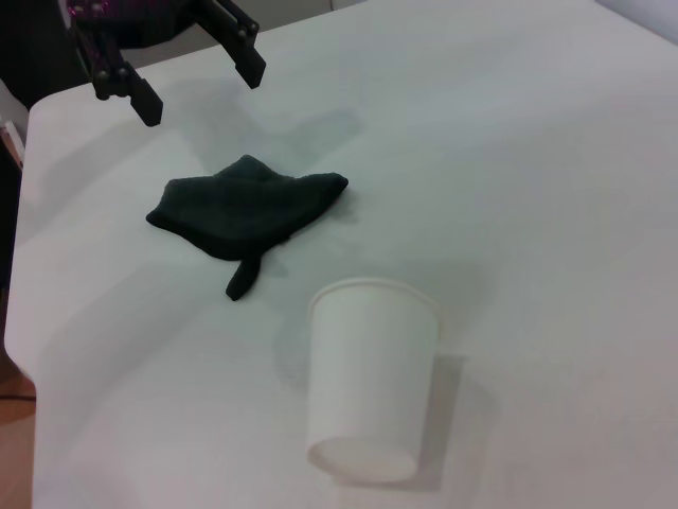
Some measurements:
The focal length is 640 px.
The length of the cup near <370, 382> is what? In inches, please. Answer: 4.0
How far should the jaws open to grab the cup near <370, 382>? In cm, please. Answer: 6.1
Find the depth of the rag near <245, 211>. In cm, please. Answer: 49.3
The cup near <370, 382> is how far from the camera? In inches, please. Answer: 11.9
